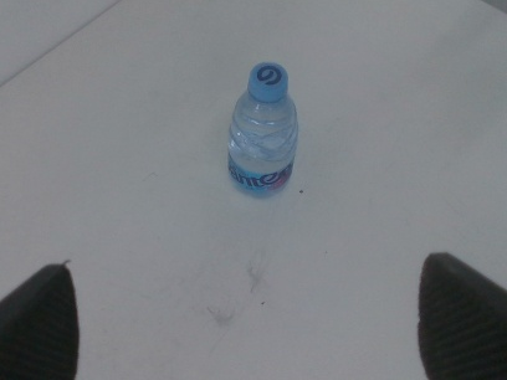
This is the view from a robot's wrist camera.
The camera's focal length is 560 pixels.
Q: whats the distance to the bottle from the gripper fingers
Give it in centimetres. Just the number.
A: 36.3
